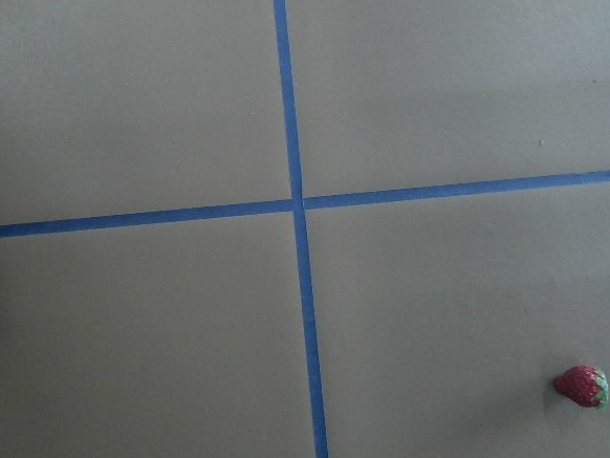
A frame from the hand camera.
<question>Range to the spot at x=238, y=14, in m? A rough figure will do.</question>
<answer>0.41 meters, roughly.</answer>
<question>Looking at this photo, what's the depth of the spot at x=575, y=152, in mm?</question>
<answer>Around 409 millimeters.</answer>
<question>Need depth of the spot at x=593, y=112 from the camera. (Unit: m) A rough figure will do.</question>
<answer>Its depth is about 0.41 meters.</answer>
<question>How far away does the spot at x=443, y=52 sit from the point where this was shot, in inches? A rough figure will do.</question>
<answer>Depth: 16 inches.</answer>
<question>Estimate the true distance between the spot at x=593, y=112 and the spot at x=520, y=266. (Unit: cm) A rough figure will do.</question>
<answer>Around 15 centimeters.</answer>
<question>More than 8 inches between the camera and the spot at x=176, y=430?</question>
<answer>Yes.</answer>
